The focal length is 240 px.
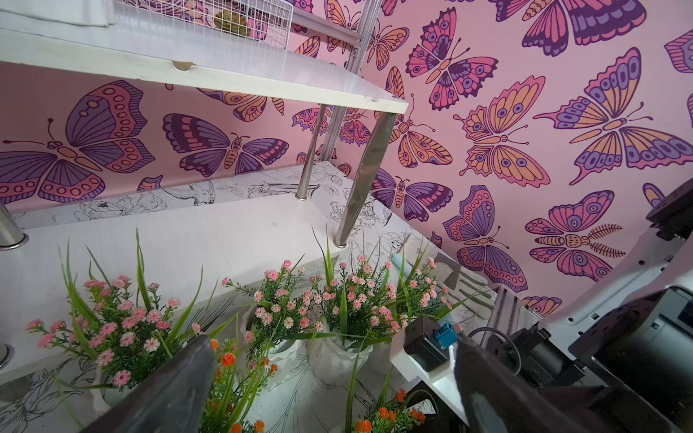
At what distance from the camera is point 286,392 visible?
1.130ft

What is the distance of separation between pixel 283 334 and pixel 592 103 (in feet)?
2.32

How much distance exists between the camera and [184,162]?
0.61m

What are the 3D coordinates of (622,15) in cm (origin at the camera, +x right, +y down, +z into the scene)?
(52.4, -33.4, 44.3)

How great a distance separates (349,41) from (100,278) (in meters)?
0.78

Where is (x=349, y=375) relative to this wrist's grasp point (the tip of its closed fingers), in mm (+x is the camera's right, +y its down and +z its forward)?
(22, 182, 273)

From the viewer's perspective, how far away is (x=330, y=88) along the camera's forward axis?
0.27 meters

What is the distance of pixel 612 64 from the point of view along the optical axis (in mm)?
464

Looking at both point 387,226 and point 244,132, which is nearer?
point 244,132

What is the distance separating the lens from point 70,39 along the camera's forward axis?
0.14 meters

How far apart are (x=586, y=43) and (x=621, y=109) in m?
0.14

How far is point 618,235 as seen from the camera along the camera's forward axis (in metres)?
0.52

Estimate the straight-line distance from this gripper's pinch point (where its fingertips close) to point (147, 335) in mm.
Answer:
222

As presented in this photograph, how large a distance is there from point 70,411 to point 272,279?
0.810ft

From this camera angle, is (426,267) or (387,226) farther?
(387,226)

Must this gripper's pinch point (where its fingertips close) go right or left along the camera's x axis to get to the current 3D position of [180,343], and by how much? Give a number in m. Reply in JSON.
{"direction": "left", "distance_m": 0.146}

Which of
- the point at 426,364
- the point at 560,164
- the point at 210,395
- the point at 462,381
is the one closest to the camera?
the point at 462,381

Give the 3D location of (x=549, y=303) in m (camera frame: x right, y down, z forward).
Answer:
(0.555, 0.223, 0.628)

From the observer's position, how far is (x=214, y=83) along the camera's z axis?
0.633ft

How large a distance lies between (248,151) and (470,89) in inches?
24.57

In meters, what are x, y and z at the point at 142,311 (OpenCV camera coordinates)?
(-0.167, 0.081, 0.210)

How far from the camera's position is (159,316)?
0.724 feet

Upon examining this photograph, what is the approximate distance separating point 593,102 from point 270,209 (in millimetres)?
698

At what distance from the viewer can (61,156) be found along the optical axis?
444mm

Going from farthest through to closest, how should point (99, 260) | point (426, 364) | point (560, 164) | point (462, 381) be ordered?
point (560, 164) → point (99, 260) → point (426, 364) → point (462, 381)

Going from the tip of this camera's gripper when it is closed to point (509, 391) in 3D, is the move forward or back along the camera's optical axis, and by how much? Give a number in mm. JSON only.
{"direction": "back", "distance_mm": 23}

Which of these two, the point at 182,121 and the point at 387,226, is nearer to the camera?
the point at 182,121
